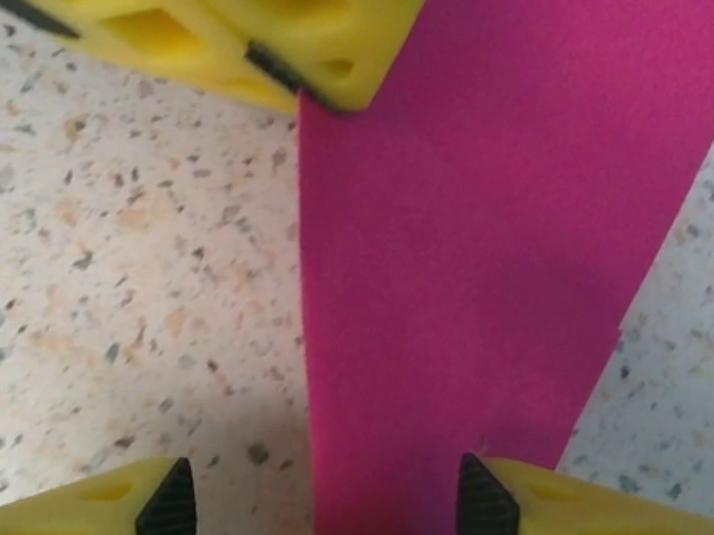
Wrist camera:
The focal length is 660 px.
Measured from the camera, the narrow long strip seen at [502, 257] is 125 mm away.
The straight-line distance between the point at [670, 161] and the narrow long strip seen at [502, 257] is 47 mm.
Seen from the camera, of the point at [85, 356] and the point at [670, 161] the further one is the point at [670, 161].
